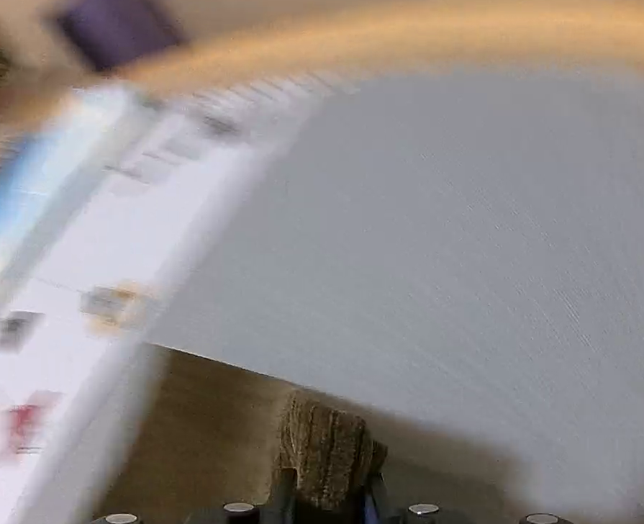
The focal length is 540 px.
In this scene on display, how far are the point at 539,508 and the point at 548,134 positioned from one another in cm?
24.4

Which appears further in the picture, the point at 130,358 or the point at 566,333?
the point at 130,358

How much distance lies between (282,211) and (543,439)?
0.27 meters

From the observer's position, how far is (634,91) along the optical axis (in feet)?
1.06

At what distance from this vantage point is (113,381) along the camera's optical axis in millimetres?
383

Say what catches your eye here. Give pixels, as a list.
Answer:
- pants (326, 456)

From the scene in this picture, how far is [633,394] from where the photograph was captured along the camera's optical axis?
206 millimetres

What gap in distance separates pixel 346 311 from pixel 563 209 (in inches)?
5.59

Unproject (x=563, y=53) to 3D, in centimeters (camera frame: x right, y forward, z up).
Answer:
(18.0, 36.1, 16.6)

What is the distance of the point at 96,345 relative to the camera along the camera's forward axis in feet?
1.40

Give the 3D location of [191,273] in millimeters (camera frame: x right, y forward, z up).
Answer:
(-104, 422, -7)

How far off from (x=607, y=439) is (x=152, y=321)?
0.33 metres

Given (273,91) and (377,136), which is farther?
(273,91)

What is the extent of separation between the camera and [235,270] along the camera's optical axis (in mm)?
395

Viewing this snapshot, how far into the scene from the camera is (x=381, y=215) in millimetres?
358

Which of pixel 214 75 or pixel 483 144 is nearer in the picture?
pixel 483 144

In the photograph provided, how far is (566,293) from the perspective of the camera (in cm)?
25.5

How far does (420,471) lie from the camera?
229mm
